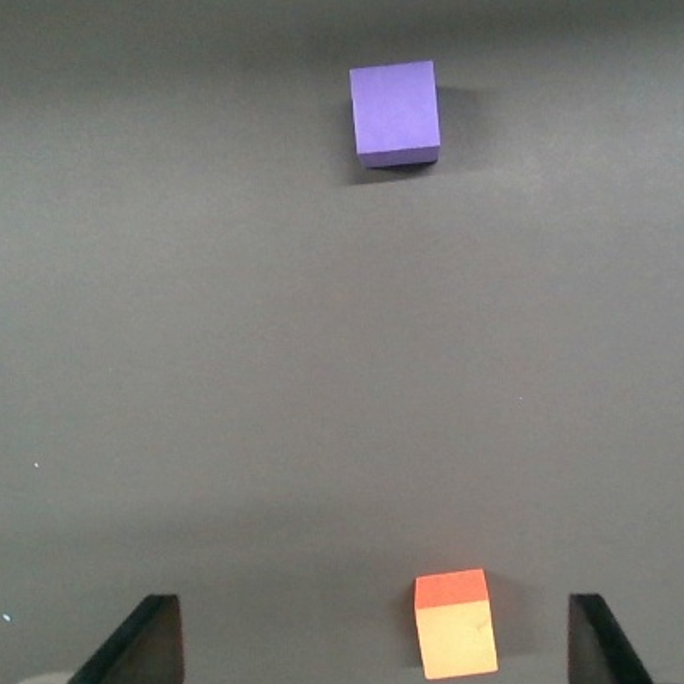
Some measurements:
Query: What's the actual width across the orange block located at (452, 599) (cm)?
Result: ~5.9 cm.
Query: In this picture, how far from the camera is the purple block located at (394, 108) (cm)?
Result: ~48.6 cm.
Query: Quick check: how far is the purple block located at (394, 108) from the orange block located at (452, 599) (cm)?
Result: ~39.2 cm.
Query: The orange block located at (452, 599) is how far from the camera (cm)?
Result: ~55.2 cm.
